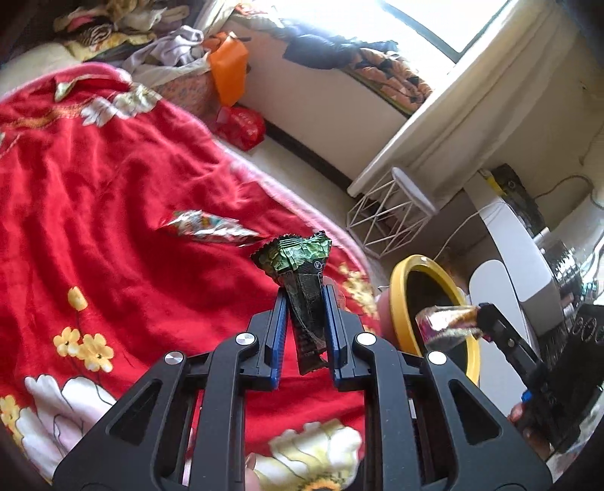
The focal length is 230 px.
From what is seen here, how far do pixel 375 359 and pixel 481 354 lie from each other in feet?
2.347

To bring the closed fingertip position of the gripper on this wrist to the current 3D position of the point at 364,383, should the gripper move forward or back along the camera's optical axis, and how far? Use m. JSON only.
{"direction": "back", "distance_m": 0.067}

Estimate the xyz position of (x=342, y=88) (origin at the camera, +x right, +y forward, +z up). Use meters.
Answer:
(0.238, 1.124, 0.883)

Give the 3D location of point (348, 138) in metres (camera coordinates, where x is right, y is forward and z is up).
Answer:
(0.286, 1.306, 0.624)

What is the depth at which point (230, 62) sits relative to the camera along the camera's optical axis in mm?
942

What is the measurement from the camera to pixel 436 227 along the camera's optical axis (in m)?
1.317

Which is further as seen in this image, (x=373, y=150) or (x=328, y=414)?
(x=373, y=150)

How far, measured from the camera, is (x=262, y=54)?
1.113m

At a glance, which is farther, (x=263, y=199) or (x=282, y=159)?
(x=282, y=159)

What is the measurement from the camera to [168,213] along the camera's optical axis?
0.604 feet

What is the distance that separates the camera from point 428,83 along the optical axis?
3.163ft

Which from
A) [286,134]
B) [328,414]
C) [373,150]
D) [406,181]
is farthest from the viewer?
[286,134]

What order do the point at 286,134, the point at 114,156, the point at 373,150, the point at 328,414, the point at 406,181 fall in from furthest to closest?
the point at 286,134, the point at 373,150, the point at 406,181, the point at 114,156, the point at 328,414

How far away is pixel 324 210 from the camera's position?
1272mm

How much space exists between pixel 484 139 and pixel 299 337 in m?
1.421

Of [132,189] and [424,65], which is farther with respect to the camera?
[424,65]

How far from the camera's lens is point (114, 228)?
150 mm

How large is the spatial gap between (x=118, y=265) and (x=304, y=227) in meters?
0.207

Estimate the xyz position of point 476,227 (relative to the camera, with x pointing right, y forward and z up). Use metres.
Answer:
(1.127, 1.189, 0.089)

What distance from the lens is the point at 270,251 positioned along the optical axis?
0.124m

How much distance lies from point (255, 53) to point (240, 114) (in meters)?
0.466

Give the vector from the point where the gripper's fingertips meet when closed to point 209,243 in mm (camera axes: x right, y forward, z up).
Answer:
(-79, 60, 32)

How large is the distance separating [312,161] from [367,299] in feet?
4.408

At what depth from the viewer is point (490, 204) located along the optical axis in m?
0.806

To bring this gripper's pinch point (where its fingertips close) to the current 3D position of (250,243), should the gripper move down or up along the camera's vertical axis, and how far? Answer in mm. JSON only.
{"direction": "up", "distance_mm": 33}

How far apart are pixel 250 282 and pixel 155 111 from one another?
0.302 metres

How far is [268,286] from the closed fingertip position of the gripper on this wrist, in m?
0.078
